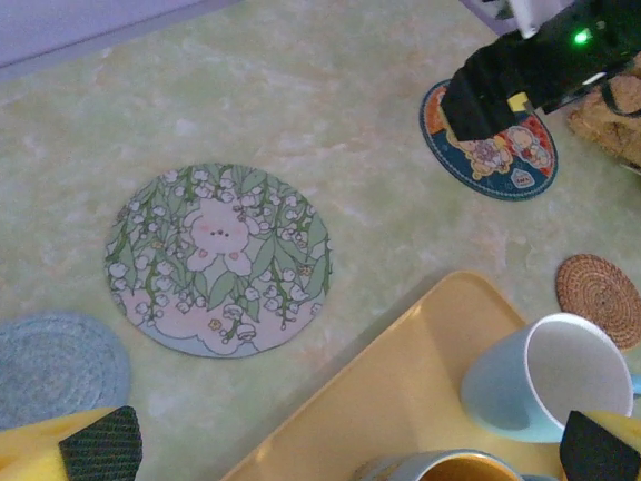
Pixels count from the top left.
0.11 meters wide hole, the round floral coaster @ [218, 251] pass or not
no
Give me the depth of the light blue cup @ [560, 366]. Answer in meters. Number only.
0.332
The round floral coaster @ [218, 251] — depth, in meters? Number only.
0.362
